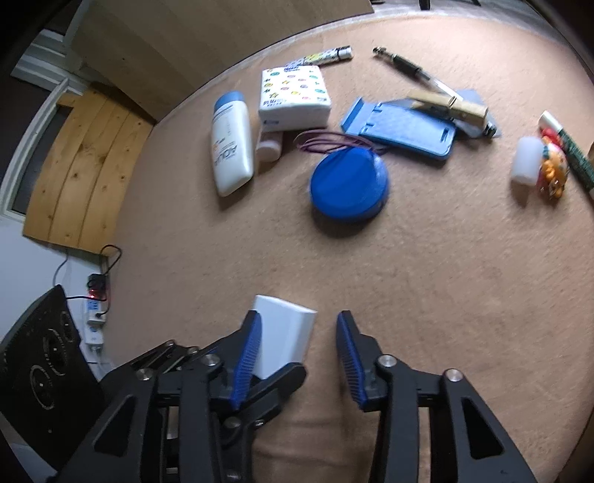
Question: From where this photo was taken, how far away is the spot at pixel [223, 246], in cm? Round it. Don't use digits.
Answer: Nineteen centimetres.

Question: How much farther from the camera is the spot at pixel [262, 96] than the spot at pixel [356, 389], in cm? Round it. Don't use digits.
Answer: Seven centimetres.

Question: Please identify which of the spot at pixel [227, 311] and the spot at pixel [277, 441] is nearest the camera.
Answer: The spot at pixel [277, 441].

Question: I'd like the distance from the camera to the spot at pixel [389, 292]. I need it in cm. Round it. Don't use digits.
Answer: Twelve centimetres.

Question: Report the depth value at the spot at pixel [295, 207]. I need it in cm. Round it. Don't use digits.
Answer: Sixteen centimetres.

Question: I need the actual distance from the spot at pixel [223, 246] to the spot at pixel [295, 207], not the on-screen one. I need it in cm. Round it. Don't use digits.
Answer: Seven centimetres.

